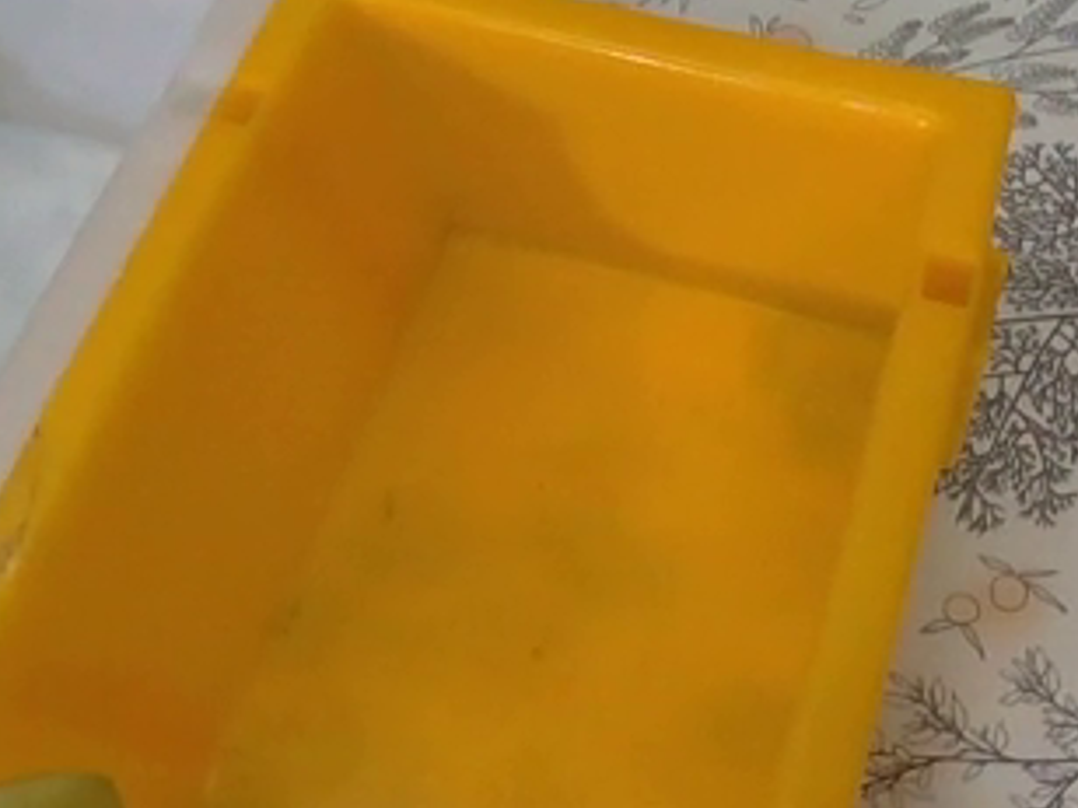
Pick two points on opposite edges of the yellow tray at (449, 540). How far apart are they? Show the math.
Physical span ~ 12.2 cm
Edge pixels: (12, 476), (877, 696)
Span in pixels = sqrt((877 - 12)**2 + (696 - 476)**2) = 893 px
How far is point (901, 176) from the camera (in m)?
0.22
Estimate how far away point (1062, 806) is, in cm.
23.1
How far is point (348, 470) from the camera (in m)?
0.27
